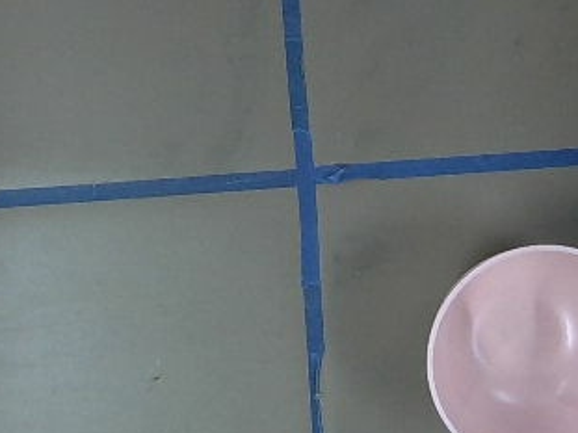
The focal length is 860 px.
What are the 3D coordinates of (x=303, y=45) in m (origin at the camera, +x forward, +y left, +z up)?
(0.470, -0.008, 0.093)

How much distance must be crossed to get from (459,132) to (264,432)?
0.662ft

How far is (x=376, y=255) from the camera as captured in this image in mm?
482

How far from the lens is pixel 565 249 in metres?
0.434

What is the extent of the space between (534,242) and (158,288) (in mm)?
212

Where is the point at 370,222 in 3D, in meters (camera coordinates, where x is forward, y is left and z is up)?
(0.480, -0.046, -0.003)

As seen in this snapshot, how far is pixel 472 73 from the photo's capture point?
0.469 metres

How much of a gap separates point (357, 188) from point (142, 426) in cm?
18.2

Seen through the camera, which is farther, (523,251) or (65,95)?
(65,95)

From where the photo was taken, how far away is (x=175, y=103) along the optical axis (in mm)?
475

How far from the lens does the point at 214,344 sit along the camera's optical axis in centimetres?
48.9

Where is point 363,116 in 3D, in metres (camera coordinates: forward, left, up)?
(0.473, -0.041, 0.055)

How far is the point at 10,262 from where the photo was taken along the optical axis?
486mm

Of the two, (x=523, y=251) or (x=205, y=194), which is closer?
(x=523, y=251)

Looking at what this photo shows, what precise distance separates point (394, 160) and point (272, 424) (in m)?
0.165

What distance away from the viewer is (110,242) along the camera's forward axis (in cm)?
48.4

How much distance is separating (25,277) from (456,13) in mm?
279

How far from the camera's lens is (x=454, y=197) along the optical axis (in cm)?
47.8

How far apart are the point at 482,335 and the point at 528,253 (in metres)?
0.054

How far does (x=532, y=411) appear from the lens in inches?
18.66
